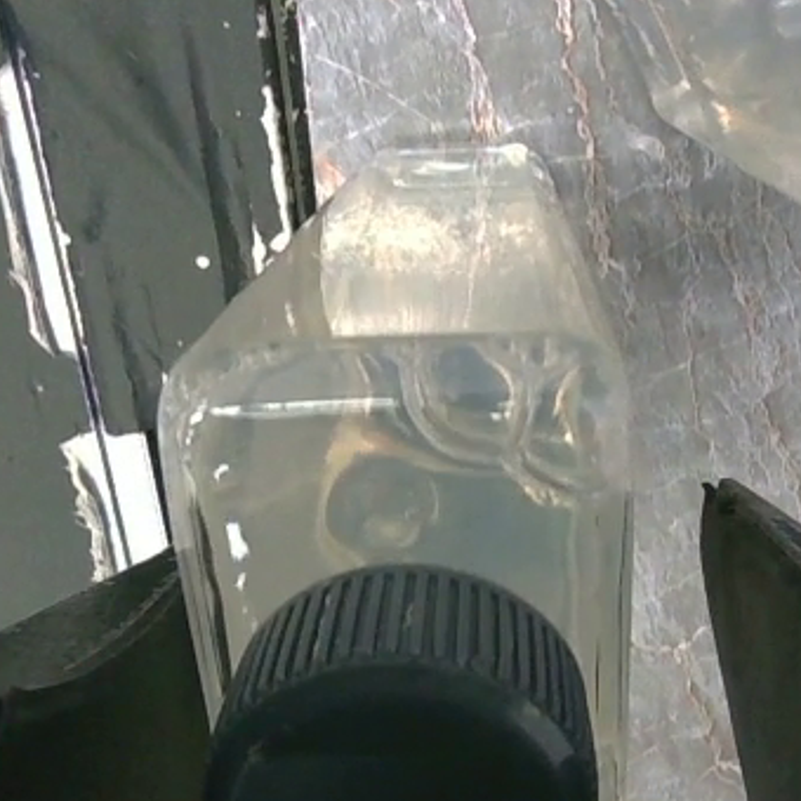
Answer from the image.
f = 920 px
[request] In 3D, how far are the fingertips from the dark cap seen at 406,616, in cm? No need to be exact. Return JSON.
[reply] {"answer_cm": 7}
